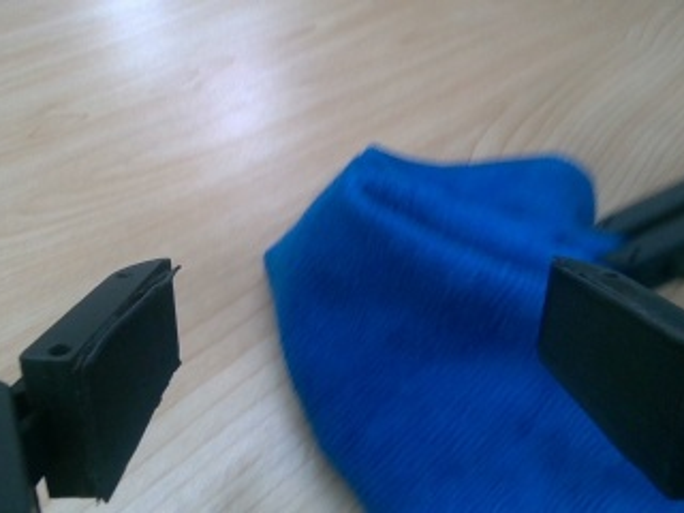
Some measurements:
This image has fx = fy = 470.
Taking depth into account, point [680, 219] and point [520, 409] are 8.5 centimetres apart.
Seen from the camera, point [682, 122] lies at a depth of 29.5 centimetres.
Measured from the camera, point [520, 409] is 15.4 centimetres away.
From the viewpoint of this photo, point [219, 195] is 21.9 centimetres away.
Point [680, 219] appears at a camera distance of 16.6 centimetres.
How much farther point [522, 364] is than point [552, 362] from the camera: 6.0 centimetres.
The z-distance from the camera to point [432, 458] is 14.9 centimetres.
